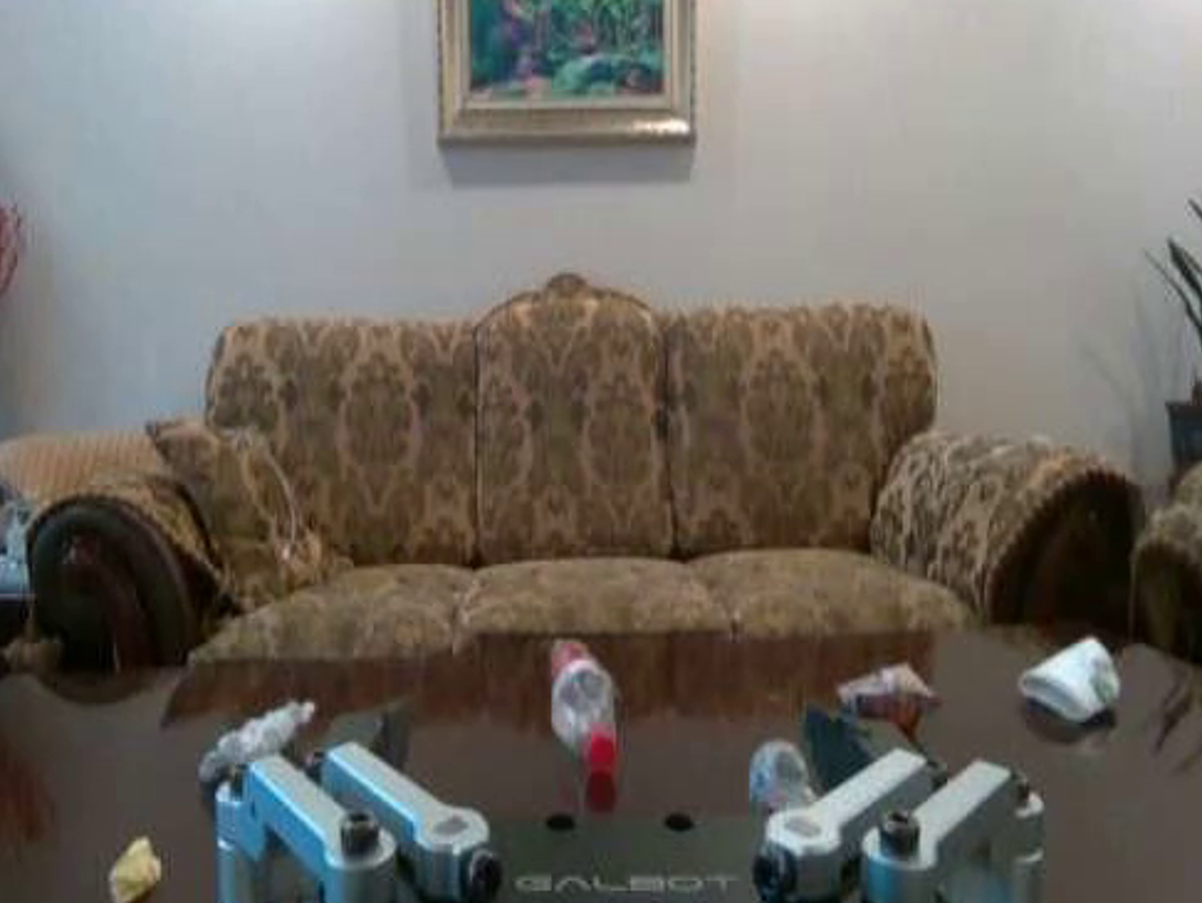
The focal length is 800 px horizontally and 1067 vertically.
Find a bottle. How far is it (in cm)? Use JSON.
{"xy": [592, 703], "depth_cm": 86.7}
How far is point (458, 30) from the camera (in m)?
2.458
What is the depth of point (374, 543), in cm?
214.6
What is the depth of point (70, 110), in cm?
244.7
